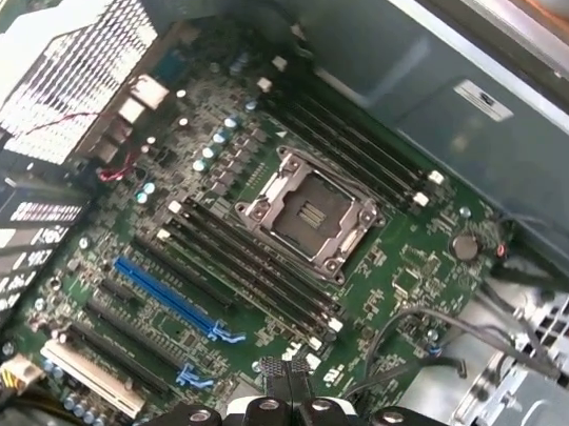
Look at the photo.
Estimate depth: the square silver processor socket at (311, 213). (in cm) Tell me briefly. It's 32.8 cm away.
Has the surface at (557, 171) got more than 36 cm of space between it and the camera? no
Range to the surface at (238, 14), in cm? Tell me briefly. Estimated at 31.8 cm.
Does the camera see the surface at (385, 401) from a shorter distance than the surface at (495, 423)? no
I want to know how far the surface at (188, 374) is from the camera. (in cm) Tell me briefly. Estimated at 30.6 cm.
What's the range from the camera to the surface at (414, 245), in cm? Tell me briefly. Somewhere near 33.4 cm.
